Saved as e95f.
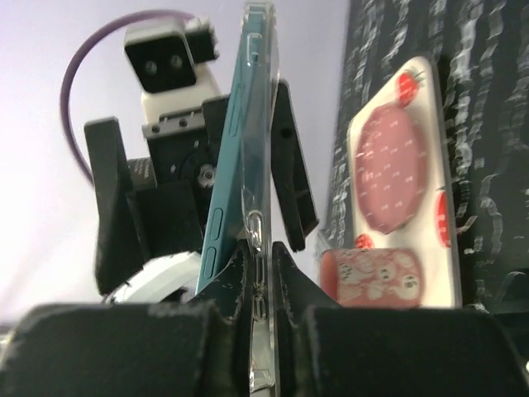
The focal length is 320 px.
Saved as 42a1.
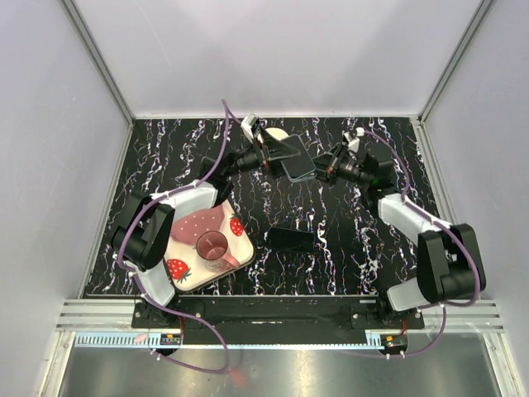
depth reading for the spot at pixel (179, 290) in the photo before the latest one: 17.6 in
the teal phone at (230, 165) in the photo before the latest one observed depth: 4.6 in
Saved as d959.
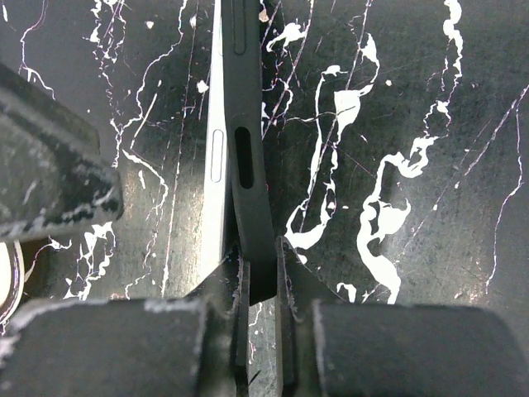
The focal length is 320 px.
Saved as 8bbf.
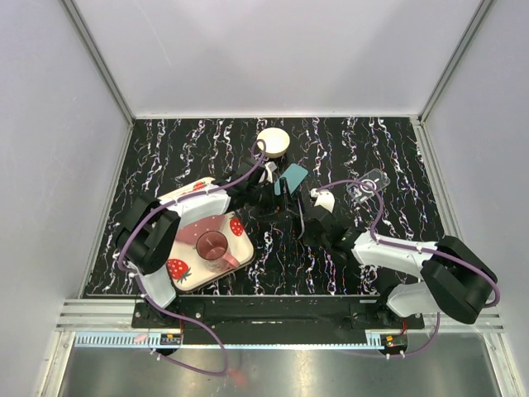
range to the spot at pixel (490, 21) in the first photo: 12.8 in
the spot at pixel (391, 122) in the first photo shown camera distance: 19.0 in
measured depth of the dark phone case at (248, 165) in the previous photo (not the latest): 4.2 in
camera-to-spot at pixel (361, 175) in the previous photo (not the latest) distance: 6.6 in
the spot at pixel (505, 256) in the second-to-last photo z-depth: 6.1 in
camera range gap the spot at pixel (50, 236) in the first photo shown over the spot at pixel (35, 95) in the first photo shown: 4.5 in
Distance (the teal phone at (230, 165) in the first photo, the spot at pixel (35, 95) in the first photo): 31.7 in
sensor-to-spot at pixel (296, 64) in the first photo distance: 29.4 in
